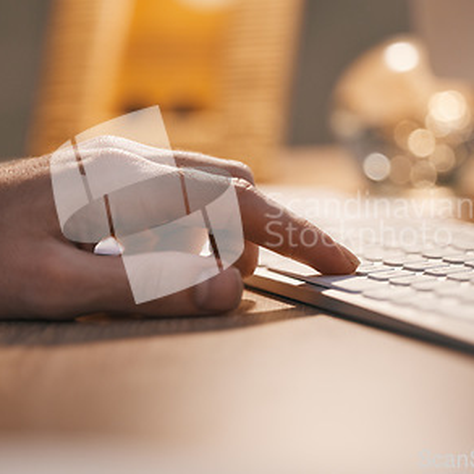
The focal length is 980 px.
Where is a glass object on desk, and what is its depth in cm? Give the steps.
Position in the image: (406, 118)
Endpoints: (353, 63), (458, 173)
Apparent size = sqrt((458 - 353)^2 + (173 - 63)^2) = 152 px
True size ≈ 10.0 cm
Distance = focal length * true size / apparent size = 980 * 10.0 / 152 = 64.5 cm
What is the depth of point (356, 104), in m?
0.636
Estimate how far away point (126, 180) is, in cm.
30.9
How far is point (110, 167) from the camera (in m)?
0.311
